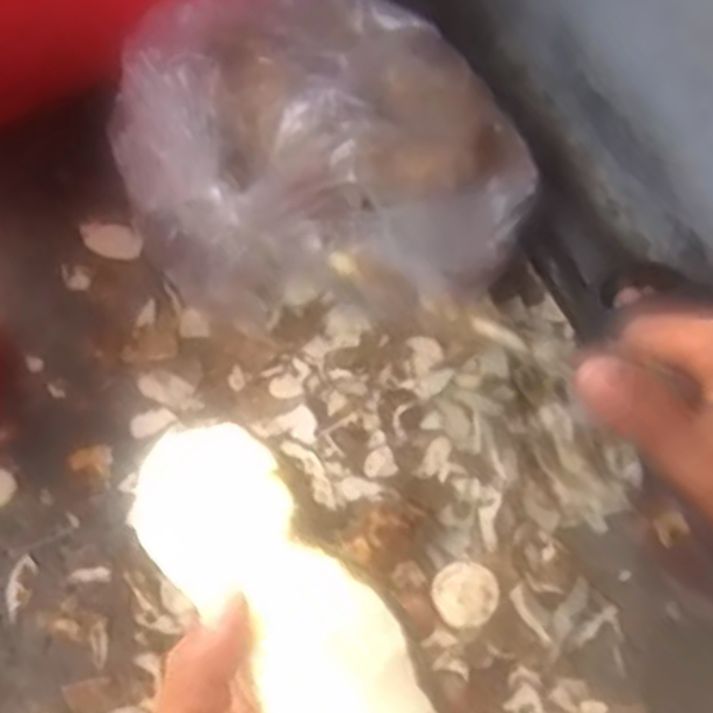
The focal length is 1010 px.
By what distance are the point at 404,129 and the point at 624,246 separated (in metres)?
0.202

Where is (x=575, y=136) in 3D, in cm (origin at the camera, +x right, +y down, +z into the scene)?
(17.5, -17.5, 84.6)

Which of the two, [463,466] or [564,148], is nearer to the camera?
[463,466]

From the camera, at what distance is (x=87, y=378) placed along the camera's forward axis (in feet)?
2.653

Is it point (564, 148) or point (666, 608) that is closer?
point (666, 608)

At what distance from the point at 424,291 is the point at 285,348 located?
11.5cm

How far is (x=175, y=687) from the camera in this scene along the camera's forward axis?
28.8 centimetres

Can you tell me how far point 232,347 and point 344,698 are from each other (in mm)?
534

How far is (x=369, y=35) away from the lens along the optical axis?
79.4 cm

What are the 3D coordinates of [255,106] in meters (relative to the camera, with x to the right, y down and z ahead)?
(-0.074, -0.177, 0.738)

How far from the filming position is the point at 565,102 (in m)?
0.844

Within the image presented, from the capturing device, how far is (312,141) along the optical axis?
71.3 cm

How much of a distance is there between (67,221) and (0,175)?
81 millimetres

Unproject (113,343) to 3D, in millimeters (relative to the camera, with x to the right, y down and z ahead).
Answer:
(-199, -10, 819)

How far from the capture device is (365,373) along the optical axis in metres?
0.778

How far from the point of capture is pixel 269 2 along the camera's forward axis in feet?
2.592

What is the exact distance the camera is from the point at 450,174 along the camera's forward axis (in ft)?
2.481

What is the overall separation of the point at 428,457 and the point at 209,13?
37.7 cm

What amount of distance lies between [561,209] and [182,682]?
2.027ft

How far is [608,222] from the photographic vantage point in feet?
2.717
